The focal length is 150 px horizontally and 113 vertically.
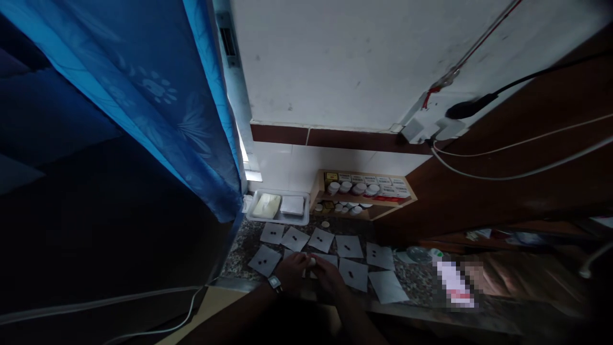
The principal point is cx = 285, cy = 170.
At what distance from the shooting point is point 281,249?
0.610m

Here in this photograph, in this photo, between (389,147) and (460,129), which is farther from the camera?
(389,147)

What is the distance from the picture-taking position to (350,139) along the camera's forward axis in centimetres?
41.5

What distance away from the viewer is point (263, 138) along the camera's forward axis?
45.2 cm

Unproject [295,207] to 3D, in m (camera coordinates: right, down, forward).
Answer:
(0.046, 0.227, 0.707)

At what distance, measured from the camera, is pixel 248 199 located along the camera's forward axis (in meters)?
0.732

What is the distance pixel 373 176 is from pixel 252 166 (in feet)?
1.643

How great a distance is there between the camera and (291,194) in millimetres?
754

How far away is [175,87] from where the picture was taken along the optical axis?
22.3cm

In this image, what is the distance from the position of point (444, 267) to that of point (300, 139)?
2.510 feet

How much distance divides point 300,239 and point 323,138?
0.543 meters

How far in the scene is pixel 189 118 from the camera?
274 mm

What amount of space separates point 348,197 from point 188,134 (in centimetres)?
54.3

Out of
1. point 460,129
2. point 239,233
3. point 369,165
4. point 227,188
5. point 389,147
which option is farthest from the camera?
point 227,188

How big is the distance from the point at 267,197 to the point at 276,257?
310 millimetres

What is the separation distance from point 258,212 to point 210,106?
0.544 metres

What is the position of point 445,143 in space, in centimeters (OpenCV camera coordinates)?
(41.5, -9.4, 39.3)

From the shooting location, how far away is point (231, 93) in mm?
412

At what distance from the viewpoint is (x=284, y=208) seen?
2.311 feet

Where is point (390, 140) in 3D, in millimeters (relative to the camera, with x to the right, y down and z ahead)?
(276, -108, 399)

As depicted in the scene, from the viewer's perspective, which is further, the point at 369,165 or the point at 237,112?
the point at 369,165

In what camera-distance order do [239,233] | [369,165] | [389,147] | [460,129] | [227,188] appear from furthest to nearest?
[227,188] → [239,233] → [369,165] → [389,147] → [460,129]

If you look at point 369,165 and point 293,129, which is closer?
point 293,129
